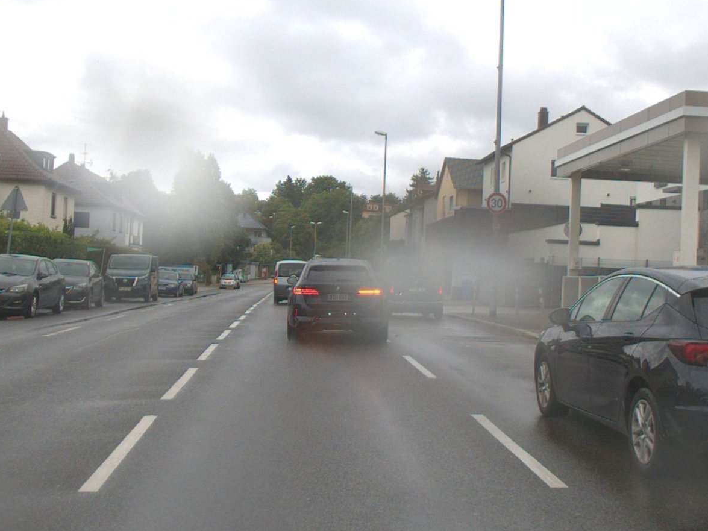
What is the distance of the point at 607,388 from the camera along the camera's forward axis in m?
7.83

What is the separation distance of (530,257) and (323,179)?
34.6 meters

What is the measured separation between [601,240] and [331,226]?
85.0ft

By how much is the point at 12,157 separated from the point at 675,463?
61.9m

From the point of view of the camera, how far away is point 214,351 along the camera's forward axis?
15455 millimetres

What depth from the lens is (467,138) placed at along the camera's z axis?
28303 millimetres

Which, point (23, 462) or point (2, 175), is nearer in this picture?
point (23, 462)

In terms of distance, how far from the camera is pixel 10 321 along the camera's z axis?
2184cm

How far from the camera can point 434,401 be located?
1021 cm

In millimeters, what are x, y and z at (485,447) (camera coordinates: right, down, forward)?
(1071, 1416, 8008)

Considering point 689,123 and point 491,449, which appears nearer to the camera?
point 491,449

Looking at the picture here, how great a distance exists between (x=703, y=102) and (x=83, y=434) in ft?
59.6

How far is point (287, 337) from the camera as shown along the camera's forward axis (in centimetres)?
1879

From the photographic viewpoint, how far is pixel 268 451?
7581 millimetres

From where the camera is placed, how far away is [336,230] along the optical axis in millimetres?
17185

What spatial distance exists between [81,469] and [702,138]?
63.4 ft

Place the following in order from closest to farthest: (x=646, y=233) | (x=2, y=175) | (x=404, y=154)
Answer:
(x=404, y=154)
(x=646, y=233)
(x=2, y=175)

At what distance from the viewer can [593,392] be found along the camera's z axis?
8.36 meters

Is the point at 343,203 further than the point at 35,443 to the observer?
Yes

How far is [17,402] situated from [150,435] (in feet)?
8.09

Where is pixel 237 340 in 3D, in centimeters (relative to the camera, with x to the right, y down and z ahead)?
(-210, 129, 1749)

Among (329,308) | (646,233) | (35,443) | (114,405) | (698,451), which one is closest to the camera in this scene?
(698,451)

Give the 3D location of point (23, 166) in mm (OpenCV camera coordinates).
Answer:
(-21456, -6098, 62325)
